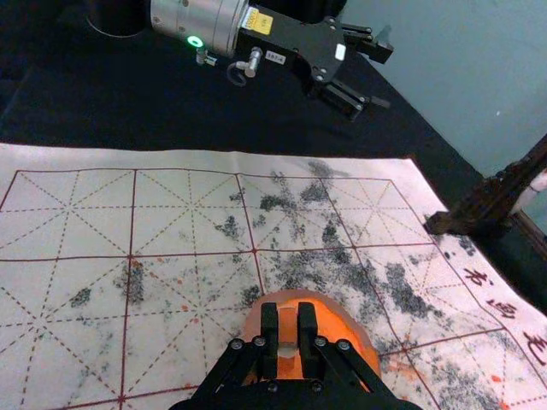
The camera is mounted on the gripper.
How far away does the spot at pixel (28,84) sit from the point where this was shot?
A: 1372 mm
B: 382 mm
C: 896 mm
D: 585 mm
B: 382 mm
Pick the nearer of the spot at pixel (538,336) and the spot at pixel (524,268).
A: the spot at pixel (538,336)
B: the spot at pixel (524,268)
A: the spot at pixel (538,336)
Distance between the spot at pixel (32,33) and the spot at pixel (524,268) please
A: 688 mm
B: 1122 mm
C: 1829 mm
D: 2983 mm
A: 688 mm
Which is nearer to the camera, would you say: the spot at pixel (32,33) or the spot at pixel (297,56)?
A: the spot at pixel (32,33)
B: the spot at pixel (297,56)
B: the spot at pixel (297,56)
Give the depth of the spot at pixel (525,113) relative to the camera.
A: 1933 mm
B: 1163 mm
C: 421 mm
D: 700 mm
C: 421 mm
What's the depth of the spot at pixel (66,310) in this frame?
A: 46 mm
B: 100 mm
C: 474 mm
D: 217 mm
D: 217 mm
